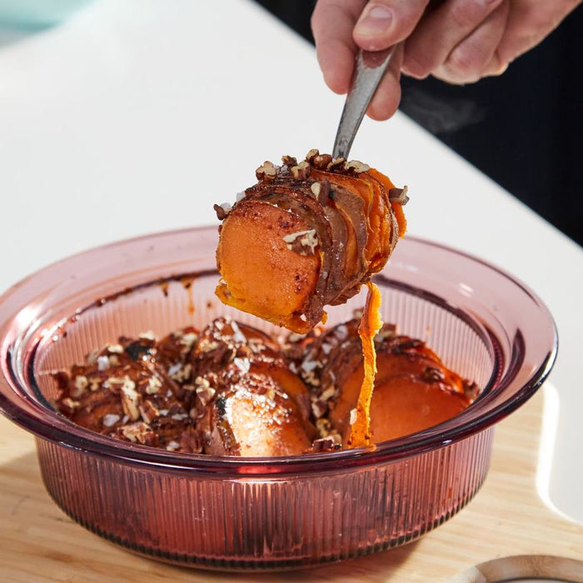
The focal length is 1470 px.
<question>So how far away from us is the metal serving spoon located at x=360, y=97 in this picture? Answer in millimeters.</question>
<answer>601 millimetres.</answer>
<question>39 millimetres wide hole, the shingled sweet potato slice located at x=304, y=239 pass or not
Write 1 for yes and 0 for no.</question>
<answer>0</answer>
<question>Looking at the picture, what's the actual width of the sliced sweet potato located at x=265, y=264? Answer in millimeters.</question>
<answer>48 millimetres.</answer>
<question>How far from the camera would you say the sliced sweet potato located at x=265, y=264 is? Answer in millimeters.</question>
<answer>529 millimetres.</answer>
